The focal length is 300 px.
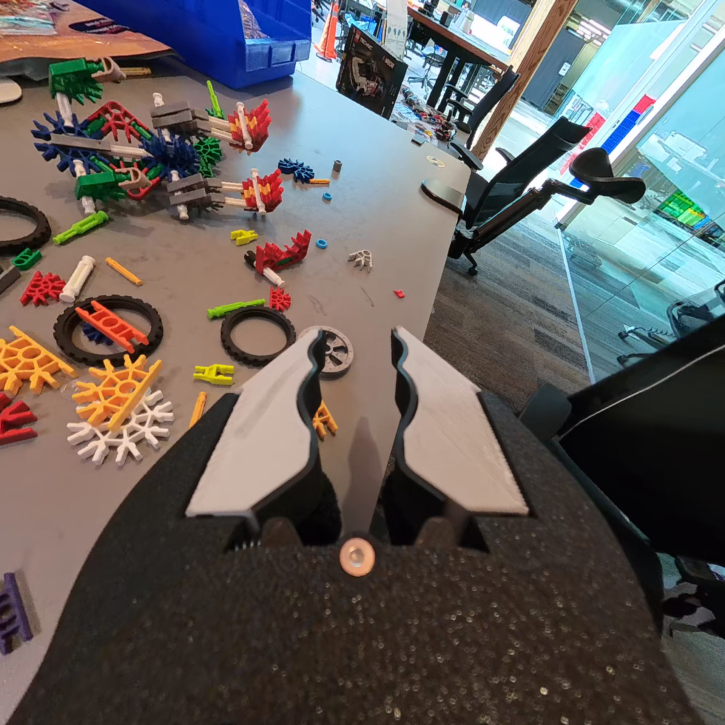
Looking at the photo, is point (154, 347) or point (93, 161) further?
point (93, 161)

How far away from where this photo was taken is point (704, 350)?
58.1cm

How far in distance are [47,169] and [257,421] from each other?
0.28 m

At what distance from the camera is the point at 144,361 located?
151 millimetres

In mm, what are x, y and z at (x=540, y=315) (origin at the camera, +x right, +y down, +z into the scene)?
(1385, -362, 2361)

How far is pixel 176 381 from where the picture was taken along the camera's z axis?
161 millimetres

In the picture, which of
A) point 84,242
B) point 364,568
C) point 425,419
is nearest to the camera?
point 364,568

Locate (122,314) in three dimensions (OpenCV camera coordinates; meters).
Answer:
(-0.135, -0.027, 0.172)

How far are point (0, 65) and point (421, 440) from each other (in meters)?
0.43

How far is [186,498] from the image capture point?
6.4 centimetres

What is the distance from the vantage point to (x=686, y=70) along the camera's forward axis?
263.7 centimetres

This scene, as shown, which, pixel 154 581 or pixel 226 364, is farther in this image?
pixel 226 364

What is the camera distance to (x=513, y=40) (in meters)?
4.27

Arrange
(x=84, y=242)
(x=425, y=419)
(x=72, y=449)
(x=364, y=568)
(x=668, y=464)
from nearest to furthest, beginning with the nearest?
(x=364, y=568), (x=425, y=419), (x=72, y=449), (x=84, y=242), (x=668, y=464)

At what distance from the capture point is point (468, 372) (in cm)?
171.8

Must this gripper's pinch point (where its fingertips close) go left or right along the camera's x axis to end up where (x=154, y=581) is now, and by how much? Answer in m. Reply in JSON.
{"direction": "left", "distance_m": 0.035}

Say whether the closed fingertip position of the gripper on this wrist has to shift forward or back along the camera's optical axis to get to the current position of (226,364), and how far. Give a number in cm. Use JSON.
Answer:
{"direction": "forward", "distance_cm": 2.4}

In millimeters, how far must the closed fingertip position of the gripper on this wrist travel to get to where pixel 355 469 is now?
76

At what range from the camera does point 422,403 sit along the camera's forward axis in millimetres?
90

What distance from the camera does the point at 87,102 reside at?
275mm

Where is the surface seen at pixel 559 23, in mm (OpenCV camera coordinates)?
(1682, -2897, 2603)

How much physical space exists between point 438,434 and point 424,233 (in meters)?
0.32

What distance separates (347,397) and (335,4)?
619.3 cm

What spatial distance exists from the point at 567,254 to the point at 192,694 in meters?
4.15

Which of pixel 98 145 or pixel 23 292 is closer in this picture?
pixel 23 292

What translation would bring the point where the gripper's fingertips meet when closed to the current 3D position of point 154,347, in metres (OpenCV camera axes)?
(-0.113, 0.007, 0.013)

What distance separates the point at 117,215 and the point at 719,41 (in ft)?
14.67
